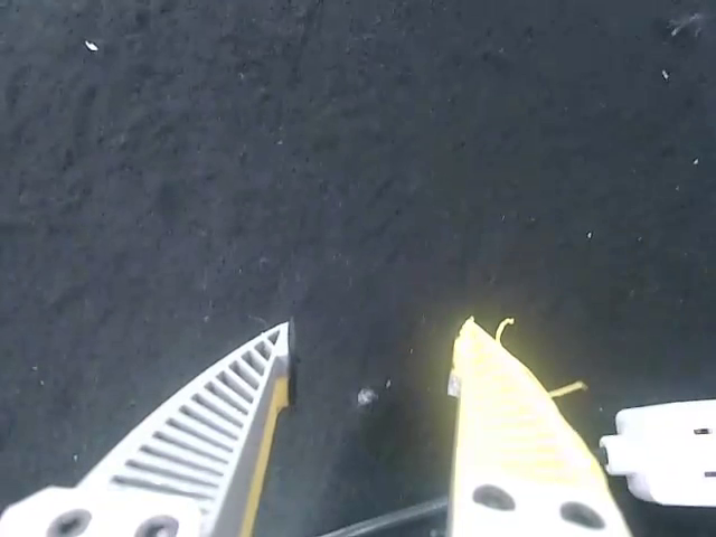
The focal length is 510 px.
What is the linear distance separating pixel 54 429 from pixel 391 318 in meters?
0.122

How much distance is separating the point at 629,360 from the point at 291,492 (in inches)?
4.93

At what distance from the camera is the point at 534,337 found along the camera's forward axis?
0.606ft

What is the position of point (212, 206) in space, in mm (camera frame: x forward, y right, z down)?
(209, -54, -22)

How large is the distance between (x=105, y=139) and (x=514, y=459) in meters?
0.211

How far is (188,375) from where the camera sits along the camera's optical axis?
0.593 ft

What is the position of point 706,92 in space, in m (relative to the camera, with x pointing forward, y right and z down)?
(0.230, 0.164, -0.076)

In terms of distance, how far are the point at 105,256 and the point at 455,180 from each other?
0.144 metres

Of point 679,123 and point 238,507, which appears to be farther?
point 679,123

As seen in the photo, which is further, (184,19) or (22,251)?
(184,19)

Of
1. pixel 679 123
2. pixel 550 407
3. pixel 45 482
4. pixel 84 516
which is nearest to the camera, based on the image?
pixel 84 516

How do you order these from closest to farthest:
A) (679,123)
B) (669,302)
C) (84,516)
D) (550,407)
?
(84,516) < (550,407) < (669,302) < (679,123)

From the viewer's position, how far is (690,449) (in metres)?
0.154

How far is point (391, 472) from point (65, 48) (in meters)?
0.238

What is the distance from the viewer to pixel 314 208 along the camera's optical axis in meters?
0.208

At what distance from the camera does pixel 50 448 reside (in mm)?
171

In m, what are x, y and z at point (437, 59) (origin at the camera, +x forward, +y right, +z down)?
(0.240, 0.044, -0.094)

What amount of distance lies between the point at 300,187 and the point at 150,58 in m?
0.102

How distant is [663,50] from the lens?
24.0cm

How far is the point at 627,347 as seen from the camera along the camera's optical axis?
18.3 cm

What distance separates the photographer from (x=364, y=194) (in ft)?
0.691

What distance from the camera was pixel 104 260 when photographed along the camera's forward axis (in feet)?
0.654
